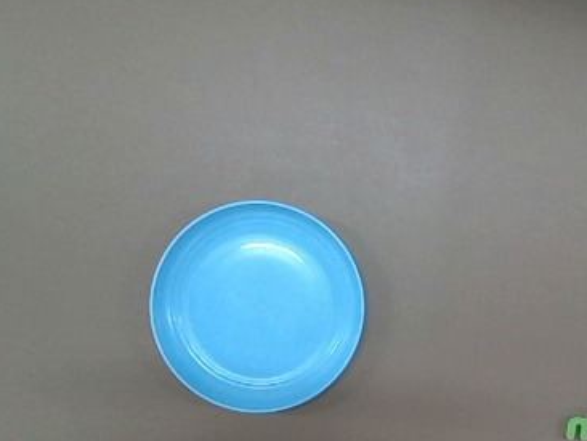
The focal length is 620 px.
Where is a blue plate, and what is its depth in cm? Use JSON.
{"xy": [257, 287], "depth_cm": 59.5}
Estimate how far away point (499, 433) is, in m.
0.620
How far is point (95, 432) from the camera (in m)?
0.598
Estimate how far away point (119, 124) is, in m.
0.586
